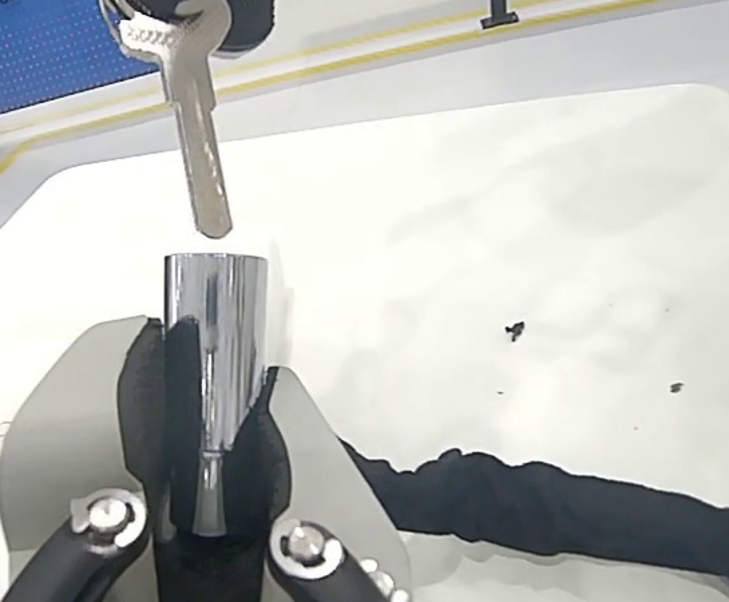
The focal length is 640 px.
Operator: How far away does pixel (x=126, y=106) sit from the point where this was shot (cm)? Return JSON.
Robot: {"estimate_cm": 308.1}
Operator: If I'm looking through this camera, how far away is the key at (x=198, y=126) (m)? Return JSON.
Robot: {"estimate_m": 0.132}
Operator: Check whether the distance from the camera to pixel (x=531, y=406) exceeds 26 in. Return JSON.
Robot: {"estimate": false}
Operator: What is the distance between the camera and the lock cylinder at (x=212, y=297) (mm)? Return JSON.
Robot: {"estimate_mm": 117}
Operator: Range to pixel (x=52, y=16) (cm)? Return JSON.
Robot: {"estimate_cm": 283.5}
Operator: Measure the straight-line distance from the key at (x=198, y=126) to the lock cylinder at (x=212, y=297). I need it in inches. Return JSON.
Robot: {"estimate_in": 1.5}
